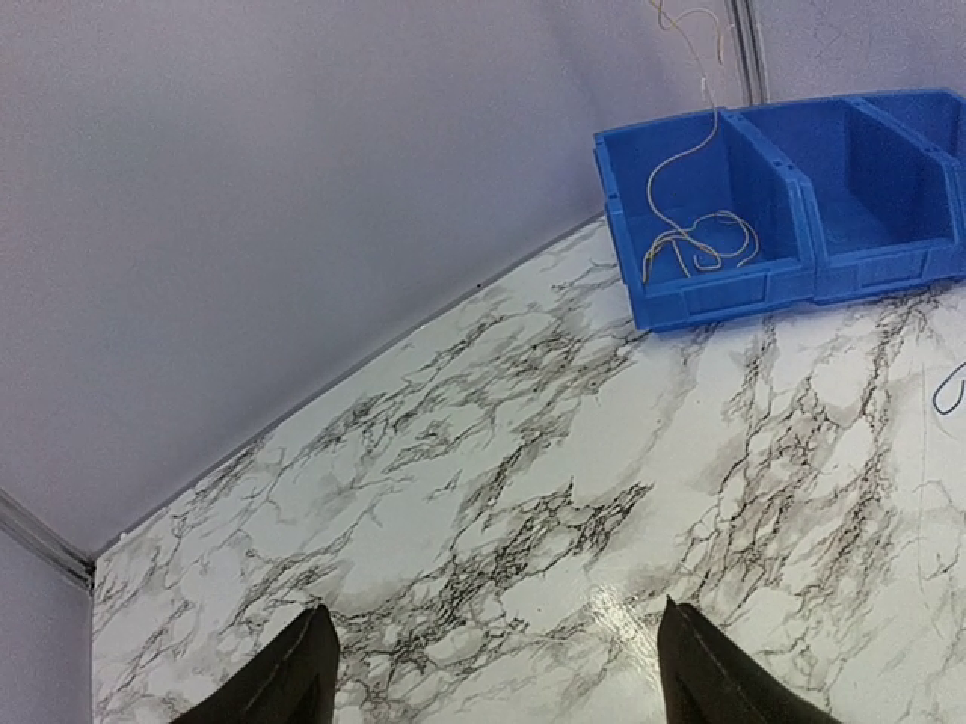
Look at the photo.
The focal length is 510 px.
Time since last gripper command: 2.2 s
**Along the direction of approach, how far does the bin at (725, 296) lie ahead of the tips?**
Approx. 296 millimeters

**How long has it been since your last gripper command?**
2.2 s

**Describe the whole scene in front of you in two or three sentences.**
My two dark gripper fingers reach in over a white tabletop with grey-brown marble veining, bordered by plain grey panels. Toward the back right stands a row of blue open bins, and a pale cord hangs down into the leftmost one. Part of a thin dark blue loop shows at the right edge.

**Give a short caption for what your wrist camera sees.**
Blue bins on a marble-patterned table

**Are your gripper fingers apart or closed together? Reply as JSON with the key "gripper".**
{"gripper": "apart"}

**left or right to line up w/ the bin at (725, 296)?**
Right

